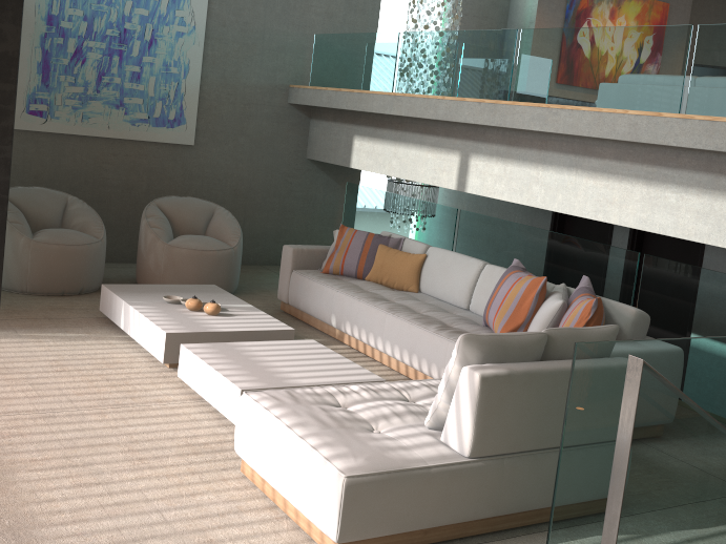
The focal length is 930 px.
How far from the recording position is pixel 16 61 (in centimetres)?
246

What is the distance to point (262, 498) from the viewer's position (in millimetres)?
4204

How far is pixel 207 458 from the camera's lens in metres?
4.59

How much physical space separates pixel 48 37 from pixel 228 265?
2.70m

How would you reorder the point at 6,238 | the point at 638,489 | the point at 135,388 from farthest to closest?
the point at 6,238 > the point at 135,388 > the point at 638,489

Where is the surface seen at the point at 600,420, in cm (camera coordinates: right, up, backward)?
(93, -58, -364)

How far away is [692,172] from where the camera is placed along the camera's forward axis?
226 inches

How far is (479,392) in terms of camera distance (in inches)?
151

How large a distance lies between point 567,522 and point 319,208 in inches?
277

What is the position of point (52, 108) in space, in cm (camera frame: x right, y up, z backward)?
(-288, 152, -866)

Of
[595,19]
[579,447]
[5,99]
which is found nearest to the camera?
[5,99]

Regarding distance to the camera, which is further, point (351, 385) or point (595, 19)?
point (595, 19)

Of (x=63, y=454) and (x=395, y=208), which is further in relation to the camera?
(x=395, y=208)

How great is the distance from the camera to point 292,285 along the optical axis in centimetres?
773

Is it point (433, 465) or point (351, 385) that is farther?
point (351, 385)

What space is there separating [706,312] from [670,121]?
1.48m

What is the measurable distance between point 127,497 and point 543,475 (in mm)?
1797

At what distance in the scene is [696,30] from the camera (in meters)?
12.9

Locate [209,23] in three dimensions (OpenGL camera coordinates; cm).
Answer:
(-154, 250, -927)

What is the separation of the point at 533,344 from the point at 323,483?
44.2 inches

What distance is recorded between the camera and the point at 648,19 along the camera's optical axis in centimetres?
1163

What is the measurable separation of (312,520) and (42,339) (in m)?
3.26

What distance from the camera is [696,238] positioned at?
5720 mm
